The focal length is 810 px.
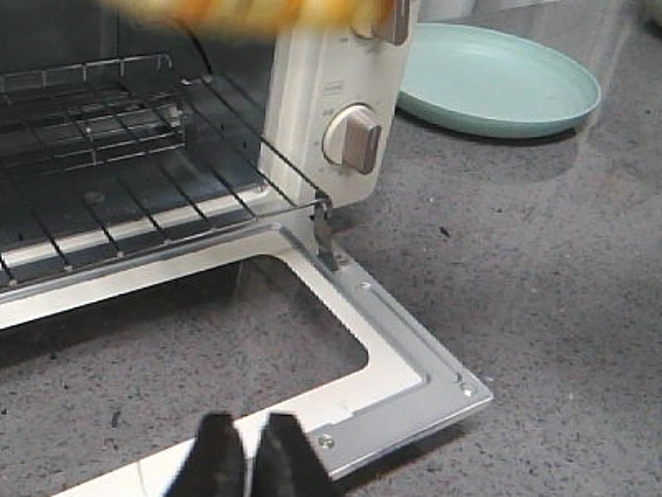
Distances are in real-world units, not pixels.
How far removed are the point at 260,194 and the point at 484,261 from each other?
0.15m

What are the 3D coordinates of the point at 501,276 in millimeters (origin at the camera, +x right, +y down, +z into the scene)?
(100, 17, 496)

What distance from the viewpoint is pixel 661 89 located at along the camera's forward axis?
2.509 feet

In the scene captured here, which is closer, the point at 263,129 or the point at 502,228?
the point at 263,129

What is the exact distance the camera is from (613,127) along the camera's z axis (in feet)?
2.25

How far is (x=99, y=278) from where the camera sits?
0.38m

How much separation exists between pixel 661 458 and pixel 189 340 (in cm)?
22.9

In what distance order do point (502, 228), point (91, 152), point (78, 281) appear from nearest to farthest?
point (78, 281) < point (91, 152) < point (502, 228)

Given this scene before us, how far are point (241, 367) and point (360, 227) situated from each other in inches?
5.96

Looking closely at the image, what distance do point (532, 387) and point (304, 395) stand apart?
0.443 feet

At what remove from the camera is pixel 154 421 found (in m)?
0.36

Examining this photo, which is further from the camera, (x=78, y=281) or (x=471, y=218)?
(x=471, y=218)

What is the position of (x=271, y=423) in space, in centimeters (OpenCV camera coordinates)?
(-0.8, 2.3, 10.8)

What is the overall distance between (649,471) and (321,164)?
0.22m

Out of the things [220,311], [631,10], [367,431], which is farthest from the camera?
[631,10]

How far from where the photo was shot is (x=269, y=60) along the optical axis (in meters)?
0.42

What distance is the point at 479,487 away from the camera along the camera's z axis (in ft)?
1.19

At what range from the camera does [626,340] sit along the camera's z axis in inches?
18.33

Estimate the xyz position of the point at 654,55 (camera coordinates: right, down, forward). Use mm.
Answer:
(313, -189, 833)

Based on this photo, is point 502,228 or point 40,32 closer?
point 40,32

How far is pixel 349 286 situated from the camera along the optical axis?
405mm

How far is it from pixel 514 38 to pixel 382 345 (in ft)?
1.58

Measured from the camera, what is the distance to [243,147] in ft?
1.49
